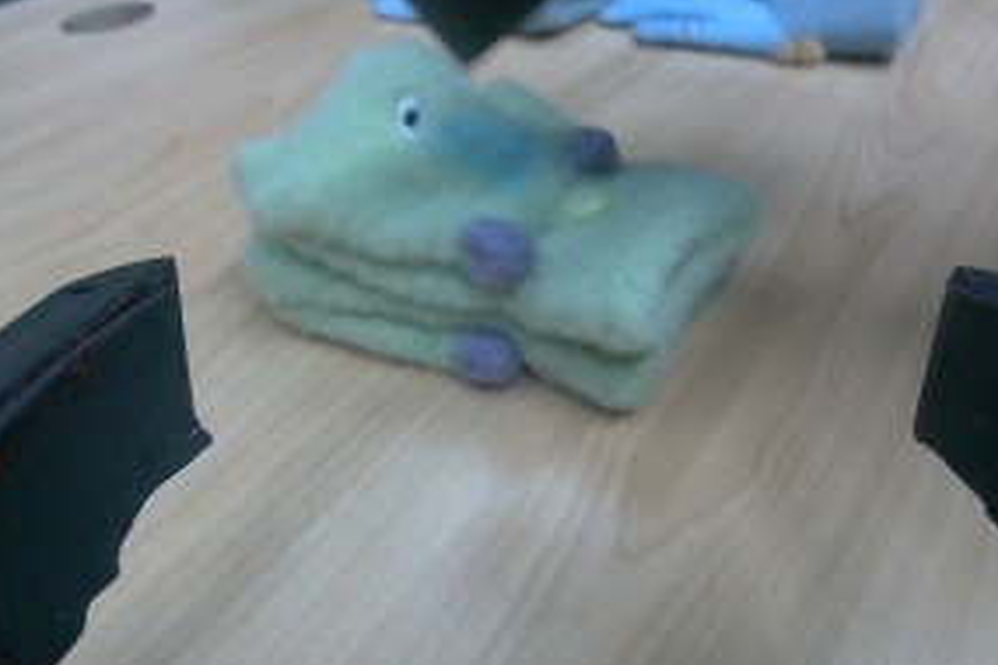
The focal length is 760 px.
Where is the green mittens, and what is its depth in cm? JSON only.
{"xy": [495, 222], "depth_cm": 16.0}
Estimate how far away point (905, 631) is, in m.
0.127
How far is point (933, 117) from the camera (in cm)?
26.5
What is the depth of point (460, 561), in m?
0.143
